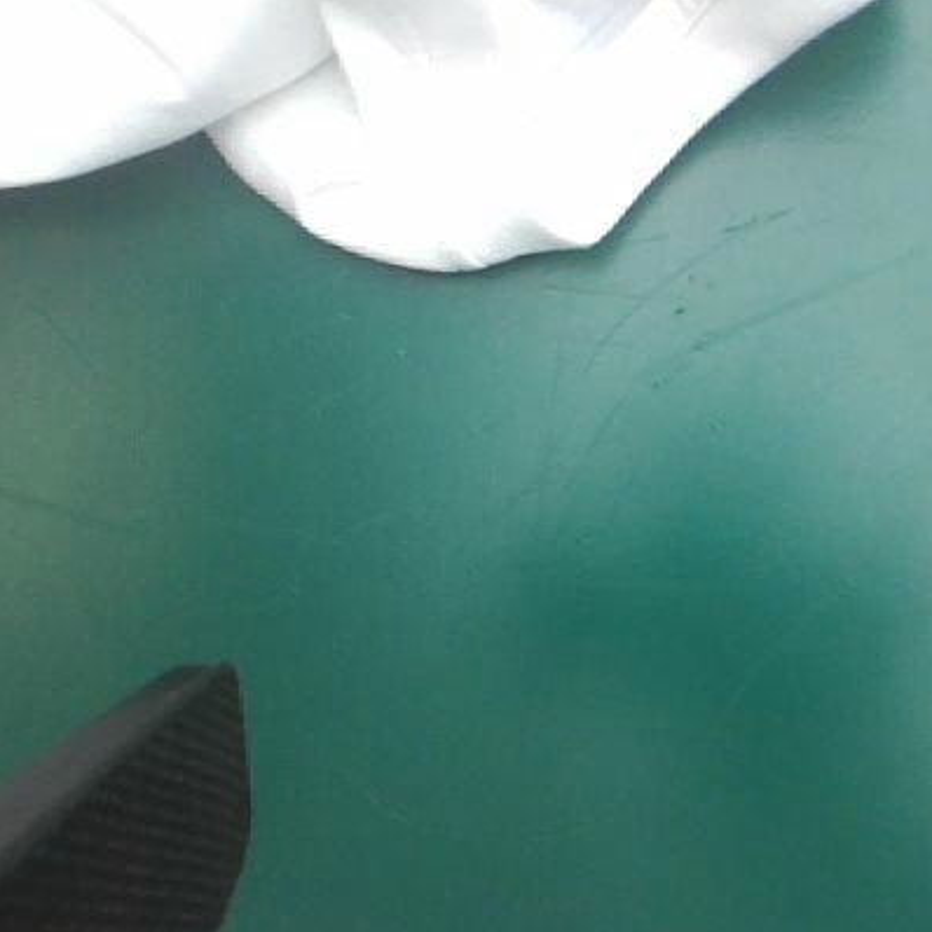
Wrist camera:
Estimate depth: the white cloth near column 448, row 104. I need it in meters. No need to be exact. ~0.23m
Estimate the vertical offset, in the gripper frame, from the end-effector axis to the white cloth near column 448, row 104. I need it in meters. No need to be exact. 0.06m up
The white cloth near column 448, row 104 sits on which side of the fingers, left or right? Left
